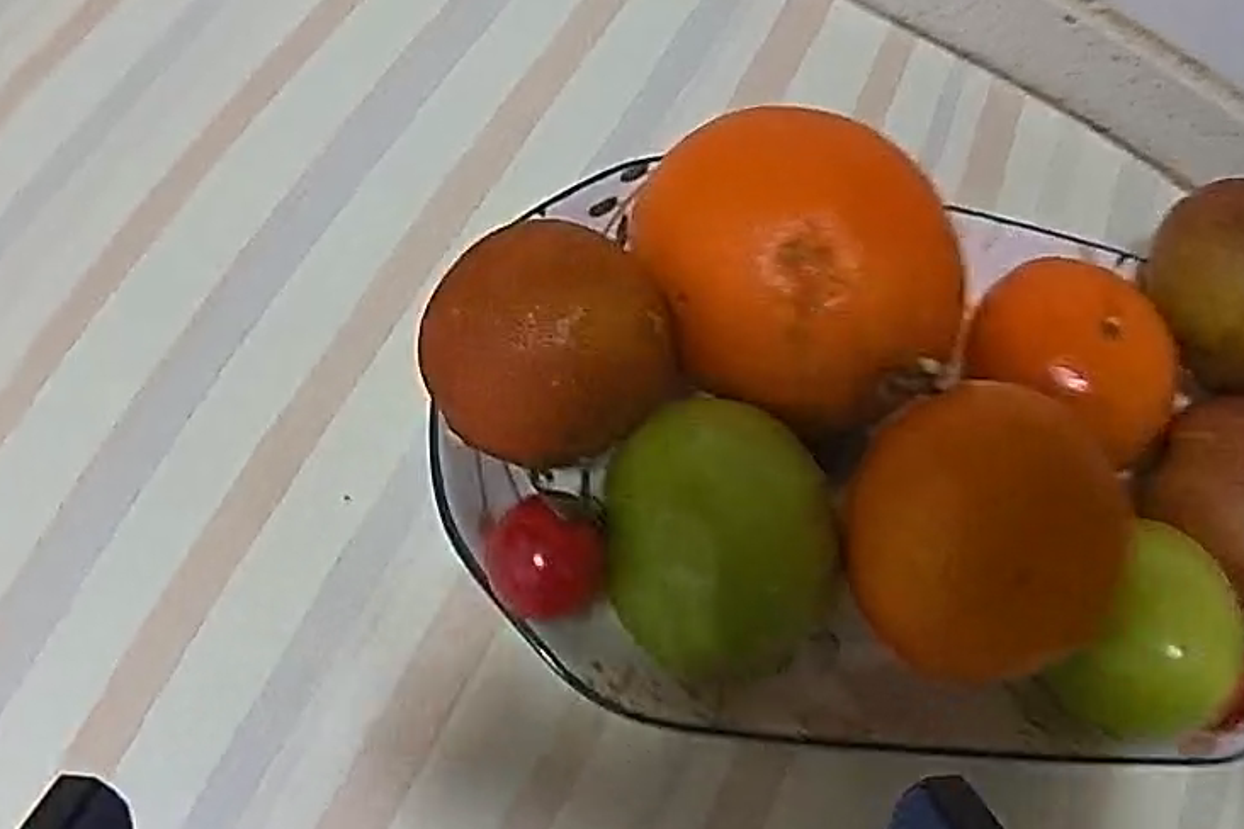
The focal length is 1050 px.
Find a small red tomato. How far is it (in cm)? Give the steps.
Pixel: (541, 547)
Edge pixels: (544, 496), (544, 619)
Apparent size = 619 − 496 = 123 px
Real size ≈ 2.6 cm
Depth = focal length × real size / apparent size = 1050 × 2.6 / 123 = 22.2 cm
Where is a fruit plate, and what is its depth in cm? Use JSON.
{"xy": [842, 693], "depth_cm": 23.5}
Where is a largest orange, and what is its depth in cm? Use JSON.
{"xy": [796, 242], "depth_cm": 21.1}
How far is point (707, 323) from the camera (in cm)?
22.5
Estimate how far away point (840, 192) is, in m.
0.213
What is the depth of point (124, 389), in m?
0.274
